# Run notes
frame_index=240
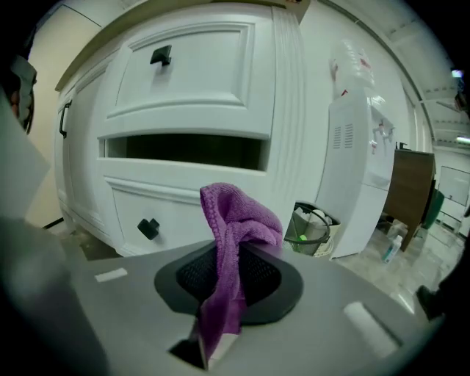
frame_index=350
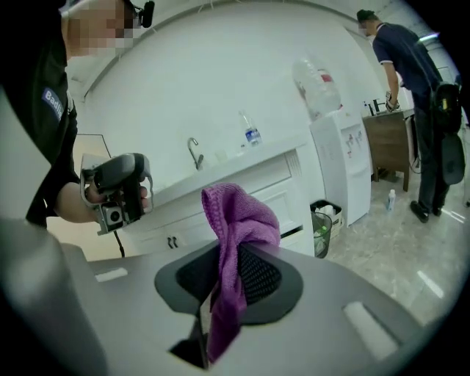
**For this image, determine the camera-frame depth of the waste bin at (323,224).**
582mm

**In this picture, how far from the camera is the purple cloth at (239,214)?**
99mm

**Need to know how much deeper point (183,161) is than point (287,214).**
397mm

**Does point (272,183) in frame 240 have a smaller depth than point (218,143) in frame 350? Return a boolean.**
true

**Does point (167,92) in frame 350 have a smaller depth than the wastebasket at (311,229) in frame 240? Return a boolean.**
false

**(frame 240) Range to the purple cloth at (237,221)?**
99mm

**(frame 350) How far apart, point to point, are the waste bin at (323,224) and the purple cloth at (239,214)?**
784mm

